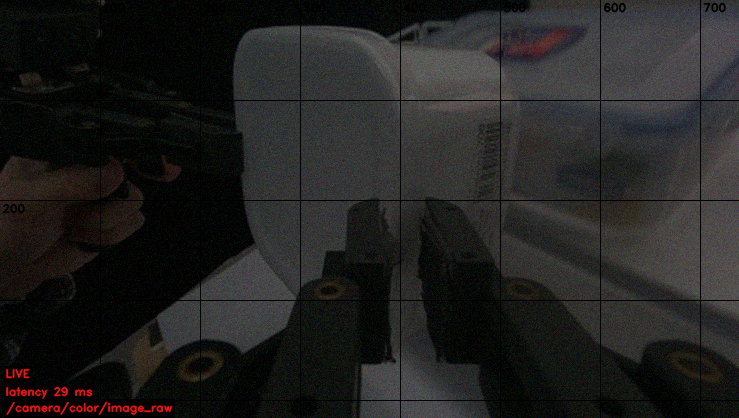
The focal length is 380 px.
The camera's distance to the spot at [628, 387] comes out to 4.9 centimeters.
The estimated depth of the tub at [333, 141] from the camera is 14.6 centimeters.
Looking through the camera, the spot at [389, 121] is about 10.3 centimeters away.
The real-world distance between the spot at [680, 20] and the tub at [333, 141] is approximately 19.7 centimeters.
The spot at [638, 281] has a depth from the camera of 16.6 centimeters.
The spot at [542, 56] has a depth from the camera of 19.9 centimeters.
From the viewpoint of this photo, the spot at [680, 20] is 19.6 centimeters away.
